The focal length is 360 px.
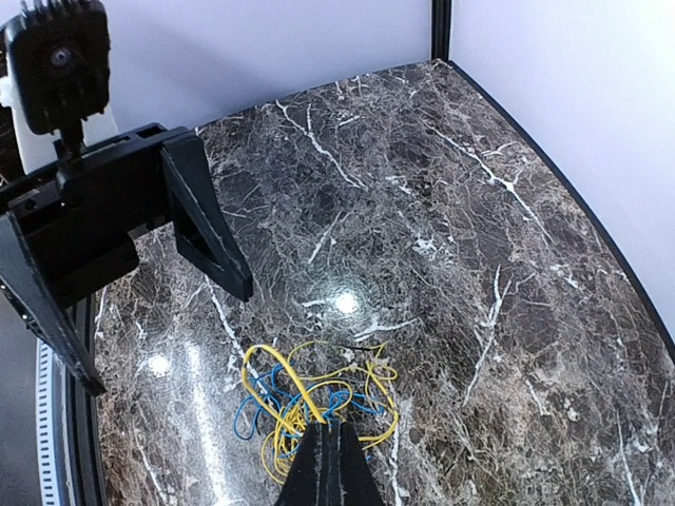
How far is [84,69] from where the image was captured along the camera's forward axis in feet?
0.327

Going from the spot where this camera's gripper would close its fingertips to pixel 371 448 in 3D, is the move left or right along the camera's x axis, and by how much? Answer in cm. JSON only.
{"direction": "right", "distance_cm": 4.3}

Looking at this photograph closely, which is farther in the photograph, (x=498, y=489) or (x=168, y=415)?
(x=168, y=415)

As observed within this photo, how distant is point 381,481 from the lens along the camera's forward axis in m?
0.298

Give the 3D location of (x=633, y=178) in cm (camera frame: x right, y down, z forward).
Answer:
(38.8, -9.5, 33.8)

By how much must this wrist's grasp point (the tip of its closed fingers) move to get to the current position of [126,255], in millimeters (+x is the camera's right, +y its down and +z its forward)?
(-107, -51, 78)

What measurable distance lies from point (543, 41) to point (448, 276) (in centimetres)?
37.8

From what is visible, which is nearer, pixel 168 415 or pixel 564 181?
pixel 168 415

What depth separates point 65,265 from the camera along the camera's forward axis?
146 millimetres

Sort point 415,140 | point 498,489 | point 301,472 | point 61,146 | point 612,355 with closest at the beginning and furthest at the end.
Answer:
point 301,472
point 61,146
point 498,489
point 612,355
point 415,140

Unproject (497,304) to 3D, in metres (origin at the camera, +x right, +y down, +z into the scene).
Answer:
(0.191, 0.057, 0.374)

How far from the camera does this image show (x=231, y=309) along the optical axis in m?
0.418

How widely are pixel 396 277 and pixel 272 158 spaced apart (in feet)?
0.900

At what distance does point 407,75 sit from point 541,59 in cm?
26.6

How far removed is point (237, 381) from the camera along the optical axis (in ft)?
1.217

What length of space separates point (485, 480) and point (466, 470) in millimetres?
23

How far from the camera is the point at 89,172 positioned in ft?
0.434

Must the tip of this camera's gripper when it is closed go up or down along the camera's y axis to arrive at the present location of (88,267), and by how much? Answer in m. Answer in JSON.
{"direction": "up", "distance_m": 0.045}

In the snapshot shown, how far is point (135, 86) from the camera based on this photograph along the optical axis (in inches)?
22.03

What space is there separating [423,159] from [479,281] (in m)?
0.204

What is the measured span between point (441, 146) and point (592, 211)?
254mm

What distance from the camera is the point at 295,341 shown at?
15.28 inches

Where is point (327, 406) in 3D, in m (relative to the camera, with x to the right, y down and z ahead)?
(0.000, 0.155, 0.345)

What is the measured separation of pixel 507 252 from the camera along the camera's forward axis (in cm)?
40.4

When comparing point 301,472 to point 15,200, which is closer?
point 301,472

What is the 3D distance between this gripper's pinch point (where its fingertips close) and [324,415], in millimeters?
268

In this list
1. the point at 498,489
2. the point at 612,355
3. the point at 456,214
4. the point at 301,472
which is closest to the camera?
the point at 301,472
